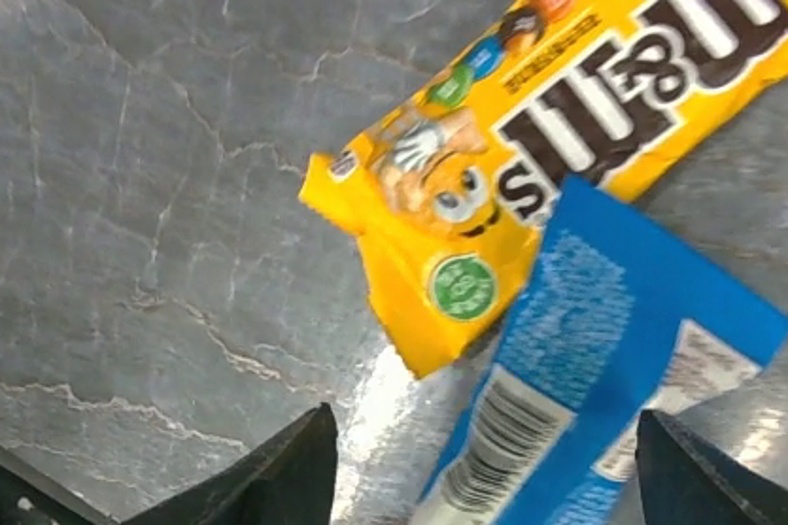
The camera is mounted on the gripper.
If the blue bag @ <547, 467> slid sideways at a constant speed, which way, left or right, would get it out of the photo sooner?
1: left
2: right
2: right

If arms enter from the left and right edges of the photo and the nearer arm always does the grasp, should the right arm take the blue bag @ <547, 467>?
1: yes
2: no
1: yes

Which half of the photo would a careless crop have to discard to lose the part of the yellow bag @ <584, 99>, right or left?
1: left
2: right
2: right

